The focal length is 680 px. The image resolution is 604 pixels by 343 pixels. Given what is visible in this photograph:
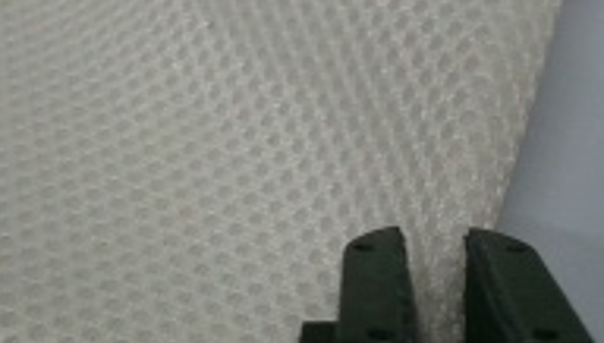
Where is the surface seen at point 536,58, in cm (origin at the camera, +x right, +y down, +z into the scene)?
(4.2, -2.0, 12.2)

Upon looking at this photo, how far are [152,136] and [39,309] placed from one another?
3.9 cm

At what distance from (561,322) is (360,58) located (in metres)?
0.070

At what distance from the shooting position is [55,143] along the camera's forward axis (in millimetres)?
133

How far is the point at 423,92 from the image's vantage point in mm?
123

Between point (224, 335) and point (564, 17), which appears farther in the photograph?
point (564, 17)

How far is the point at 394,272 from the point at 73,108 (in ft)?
0.255

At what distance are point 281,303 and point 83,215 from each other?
0.039 m

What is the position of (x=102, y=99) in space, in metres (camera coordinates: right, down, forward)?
(-0.038, -0.013, 0.139)

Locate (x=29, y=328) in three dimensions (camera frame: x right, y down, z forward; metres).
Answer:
(-0.041, 0.024, 0.106)

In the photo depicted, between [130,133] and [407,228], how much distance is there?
56 mm

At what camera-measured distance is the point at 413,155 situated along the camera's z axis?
0.117 m

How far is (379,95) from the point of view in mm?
125

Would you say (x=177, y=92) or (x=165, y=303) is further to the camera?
(x=177, y=92)

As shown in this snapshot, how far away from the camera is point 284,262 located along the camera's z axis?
111 mm

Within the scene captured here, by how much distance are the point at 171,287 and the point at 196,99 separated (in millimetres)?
40

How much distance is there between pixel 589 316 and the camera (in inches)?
4.30

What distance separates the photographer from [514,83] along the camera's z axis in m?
0.119

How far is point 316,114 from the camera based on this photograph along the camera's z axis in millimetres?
128

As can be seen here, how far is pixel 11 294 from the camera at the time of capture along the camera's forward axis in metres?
0.110

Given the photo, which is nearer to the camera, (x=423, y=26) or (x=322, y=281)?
(x=322, y=281)
